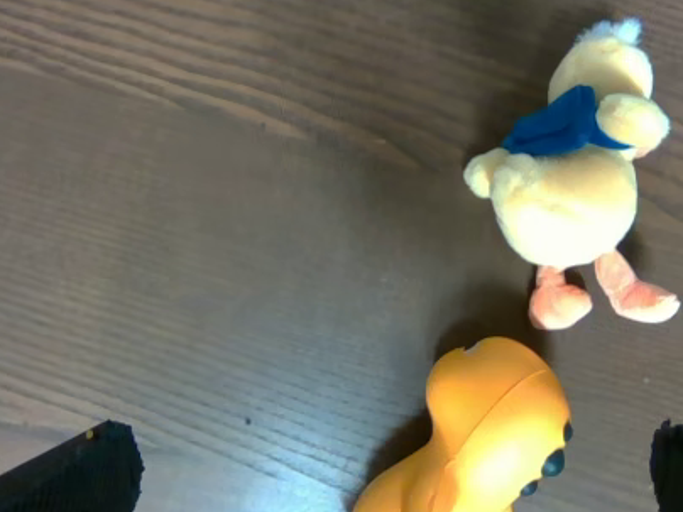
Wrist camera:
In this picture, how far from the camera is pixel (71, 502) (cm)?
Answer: 8.3
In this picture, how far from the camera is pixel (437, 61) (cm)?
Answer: 30.5
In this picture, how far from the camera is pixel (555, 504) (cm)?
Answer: 28.0
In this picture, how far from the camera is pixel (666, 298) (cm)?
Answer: 23.3
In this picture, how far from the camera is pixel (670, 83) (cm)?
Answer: 29.3
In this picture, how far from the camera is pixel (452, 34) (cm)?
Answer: 30.6
